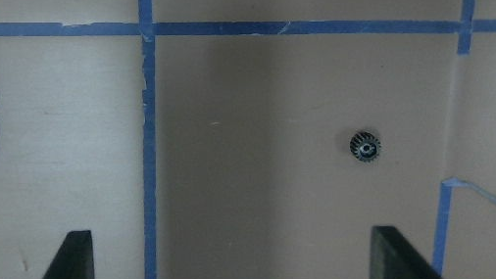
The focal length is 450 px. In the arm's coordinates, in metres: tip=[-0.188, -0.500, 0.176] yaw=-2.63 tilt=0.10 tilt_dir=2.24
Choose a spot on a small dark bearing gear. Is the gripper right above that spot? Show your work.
Small dark bearing gear: pixel (364, 144)
Where the gripper would land: (206, 104)
Offset right in the picture ≈ 0.119 m
Offset up in the picture ≈ -0.033 m
Picture right, in the arm's axes = (cos(yaw), sin(yaw)) = (cos(-2.63), sin(-2.63)) = (-0.872, -0.490)
Picture up, in the arm's axes = (-sin(yaw), cos(yaw)) = (0.490, -0.872)
Move = offset right * picture right + offset up * picture up = 0.119 * (-0.872, -0.490) + (-0.033) * (0.490, -0.872) = (-0.120, -0.030) m
Goal = tip + move = (-0.188, -0.500) + (-0.120, -0.030) = (-0.308, -0.530) m
Distance to move = sqrt((-0.120)^2 + (-0.030)^2) = 0.124 m
Lined up (within 0.02 m)? 0.124 >= 0.02, so no
